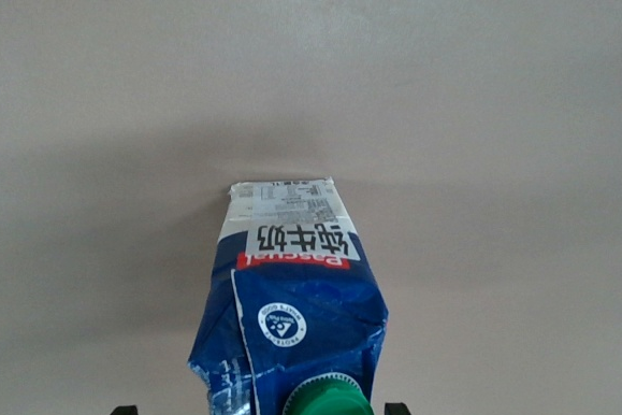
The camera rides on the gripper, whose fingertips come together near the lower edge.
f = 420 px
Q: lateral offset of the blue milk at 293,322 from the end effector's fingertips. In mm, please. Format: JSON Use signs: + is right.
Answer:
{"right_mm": 12}
